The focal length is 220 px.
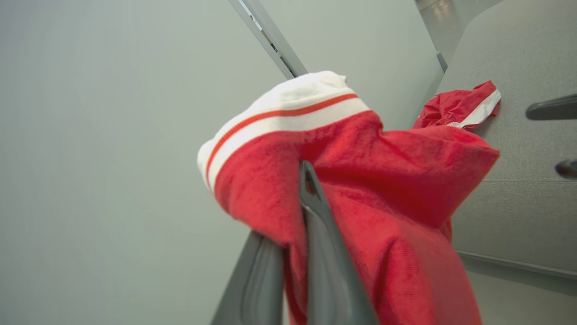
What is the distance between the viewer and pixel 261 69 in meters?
0.640

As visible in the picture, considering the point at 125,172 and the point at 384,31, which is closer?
the point at 125,172

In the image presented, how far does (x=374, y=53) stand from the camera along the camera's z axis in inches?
35.18

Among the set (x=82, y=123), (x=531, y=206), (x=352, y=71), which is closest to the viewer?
(x=531, y=206)

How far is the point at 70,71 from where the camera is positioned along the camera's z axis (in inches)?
15.71

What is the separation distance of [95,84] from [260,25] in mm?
450

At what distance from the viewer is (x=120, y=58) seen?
445 mm

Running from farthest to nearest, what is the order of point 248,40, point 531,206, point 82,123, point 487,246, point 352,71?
point 352,71 > point 248,40 > point 487,246 > point 82,123 > point 531,206

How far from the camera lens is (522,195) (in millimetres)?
368

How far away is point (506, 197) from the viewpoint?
38.8cm

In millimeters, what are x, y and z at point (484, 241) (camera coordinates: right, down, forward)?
(436, 155, 467)

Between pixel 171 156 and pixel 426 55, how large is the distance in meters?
1.278

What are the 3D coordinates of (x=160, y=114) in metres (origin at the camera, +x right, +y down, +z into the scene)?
(-0.292, -0.131, 0.495)

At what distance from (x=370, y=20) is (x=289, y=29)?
0.425 m

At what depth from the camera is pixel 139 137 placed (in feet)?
1.544

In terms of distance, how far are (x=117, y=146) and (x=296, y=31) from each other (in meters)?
0.602

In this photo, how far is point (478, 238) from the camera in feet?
1.552

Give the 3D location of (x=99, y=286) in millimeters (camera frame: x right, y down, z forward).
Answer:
(-390, 237, 430)

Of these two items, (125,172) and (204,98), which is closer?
(125,172)

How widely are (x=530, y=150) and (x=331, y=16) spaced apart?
27.91 inches

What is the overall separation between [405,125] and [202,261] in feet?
3.272

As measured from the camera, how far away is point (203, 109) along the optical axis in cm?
54.8
